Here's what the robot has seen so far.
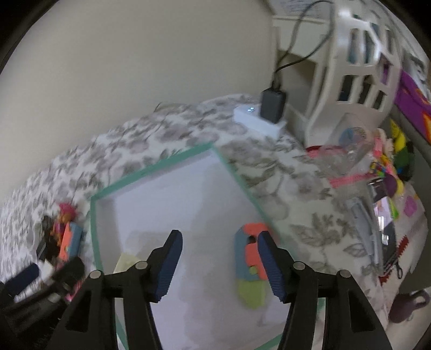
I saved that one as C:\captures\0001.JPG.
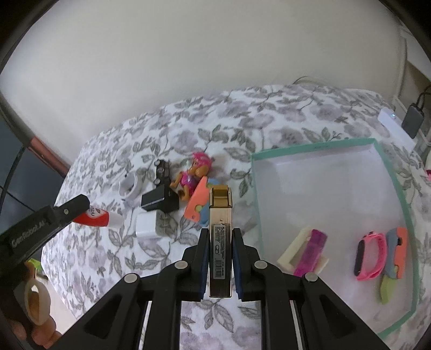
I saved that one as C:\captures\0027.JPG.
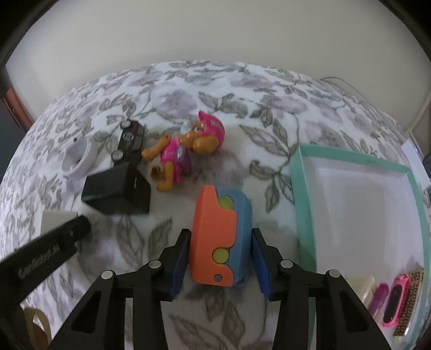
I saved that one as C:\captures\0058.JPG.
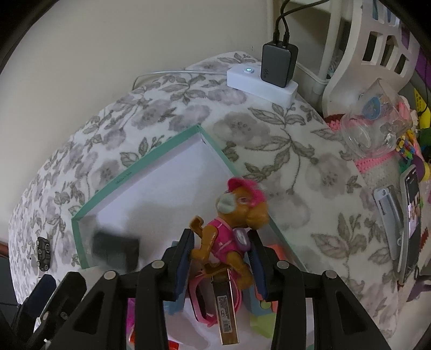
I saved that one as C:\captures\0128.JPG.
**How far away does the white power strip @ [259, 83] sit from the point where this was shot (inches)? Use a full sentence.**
Seen from the camera, the white power strip @ [259, 83] lies at a depth of 8.3 inches.

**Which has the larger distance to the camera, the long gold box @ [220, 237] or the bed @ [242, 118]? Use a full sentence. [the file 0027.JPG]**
Of the long gold box @ [220, 237] and the bed @ [242, 118], the one with the larger depth is the bed.

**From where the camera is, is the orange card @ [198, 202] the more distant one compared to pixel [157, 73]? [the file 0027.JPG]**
No

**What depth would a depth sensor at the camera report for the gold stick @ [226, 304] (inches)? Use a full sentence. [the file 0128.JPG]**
The image puts the gold stick @ [226, 304] at a depth of 4.3 inches.

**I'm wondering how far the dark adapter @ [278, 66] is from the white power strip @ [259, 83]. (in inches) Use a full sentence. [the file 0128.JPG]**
The actual distance between the white power strip @ [259, 83] and the dark adapter @ [278, 66] is close to 1.9 inches.

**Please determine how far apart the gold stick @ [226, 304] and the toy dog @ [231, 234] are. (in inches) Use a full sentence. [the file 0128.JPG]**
The gold stick @ [226, 304] and the toy dog @ [231, 234] sit about 2.5 inches from each other.

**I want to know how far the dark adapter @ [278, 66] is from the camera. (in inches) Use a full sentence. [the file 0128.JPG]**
The camera is separated from the dark adapter @ [278, 66] by 6.5 inches.

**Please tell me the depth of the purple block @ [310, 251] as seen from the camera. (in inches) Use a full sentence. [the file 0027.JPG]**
The camera sees the purple block @ [310, 251] at a depth of 5.5 inches.

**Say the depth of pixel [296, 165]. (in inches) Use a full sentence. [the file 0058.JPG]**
Pixel [296, 165] appears at a camera distance of 4.9 inches.

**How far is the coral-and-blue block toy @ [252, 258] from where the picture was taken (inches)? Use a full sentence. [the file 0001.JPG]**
From the look of it, the coral-and-blue block toy @ [252, 258] is 6.8 inches from the camera.

